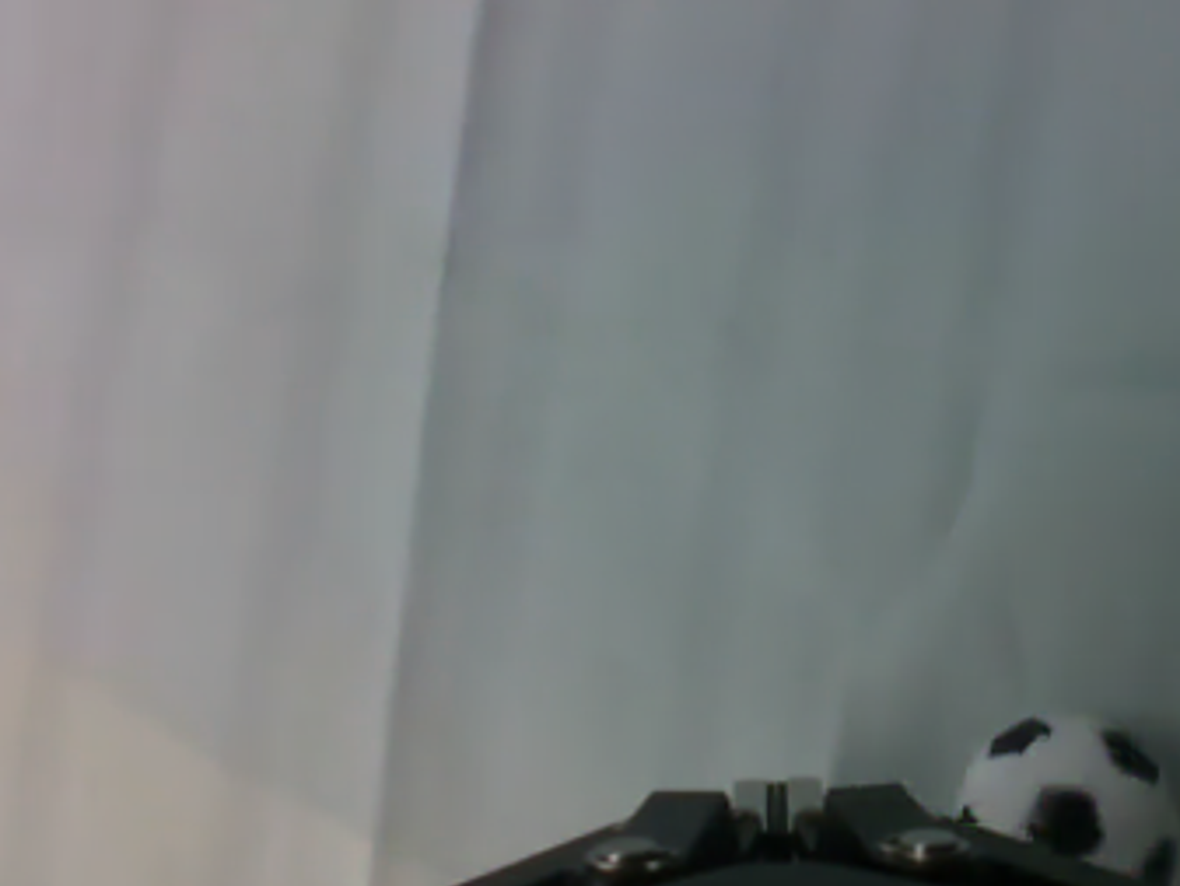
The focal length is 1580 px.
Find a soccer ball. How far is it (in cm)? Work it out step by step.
Location: (1062, 789)
Opposite edges: (980, 755), (1179, 821)
Span in pixels = √((1179 - 980)² + (821 - 755)²) = 210 px
True span ≈ 3.4 cm
Distance = focal length × true span / span in pixels = 1580 × 3.4 / 210 = 25.6 cm
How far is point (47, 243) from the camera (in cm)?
29.3
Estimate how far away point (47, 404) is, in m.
0.29
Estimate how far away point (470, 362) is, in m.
0.28
